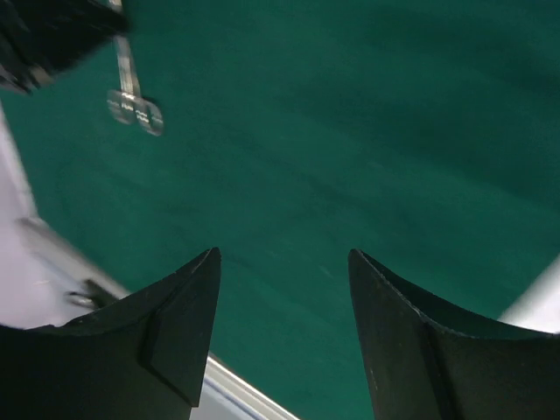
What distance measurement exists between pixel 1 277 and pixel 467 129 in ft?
2.558

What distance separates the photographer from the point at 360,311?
12.6 centimetres

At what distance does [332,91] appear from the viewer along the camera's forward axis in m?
0.195

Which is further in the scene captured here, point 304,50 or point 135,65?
point 135,65

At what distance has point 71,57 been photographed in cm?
22.0

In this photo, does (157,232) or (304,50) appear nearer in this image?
(304,50)

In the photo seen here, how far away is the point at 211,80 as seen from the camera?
24.1 cm

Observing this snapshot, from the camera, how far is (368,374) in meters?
0.114

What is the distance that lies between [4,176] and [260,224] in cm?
52.4

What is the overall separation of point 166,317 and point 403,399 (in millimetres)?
60

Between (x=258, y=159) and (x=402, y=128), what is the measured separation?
4.17 inches

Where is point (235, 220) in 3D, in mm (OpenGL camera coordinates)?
(-43, -4, -293)

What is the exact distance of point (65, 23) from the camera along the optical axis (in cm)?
21.1

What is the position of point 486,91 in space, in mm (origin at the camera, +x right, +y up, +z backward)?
(90, 56, -154)

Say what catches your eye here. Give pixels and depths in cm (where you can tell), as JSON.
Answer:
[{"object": "cloth", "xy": [350, 131], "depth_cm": 20.0}, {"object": "ring handles", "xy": [136, 105]}]

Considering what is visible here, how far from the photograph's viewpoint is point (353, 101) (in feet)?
0.627

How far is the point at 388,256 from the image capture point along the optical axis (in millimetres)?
223

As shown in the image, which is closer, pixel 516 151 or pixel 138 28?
pixel 516 151
